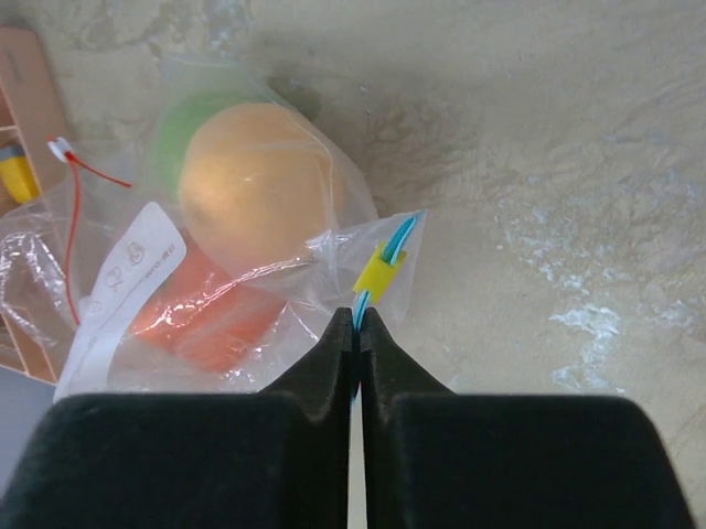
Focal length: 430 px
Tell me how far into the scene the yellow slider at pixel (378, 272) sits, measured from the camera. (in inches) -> About 5.9 in.
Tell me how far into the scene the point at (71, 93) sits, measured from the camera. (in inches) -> About 15.7 in.
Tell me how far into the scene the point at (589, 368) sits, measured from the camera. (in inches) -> About 9.5 in.
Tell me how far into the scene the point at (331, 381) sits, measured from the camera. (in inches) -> About 3.3 in.
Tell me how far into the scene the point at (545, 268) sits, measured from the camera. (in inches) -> About 9.3 in.
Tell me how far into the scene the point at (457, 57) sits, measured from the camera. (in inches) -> About 8.7 in.
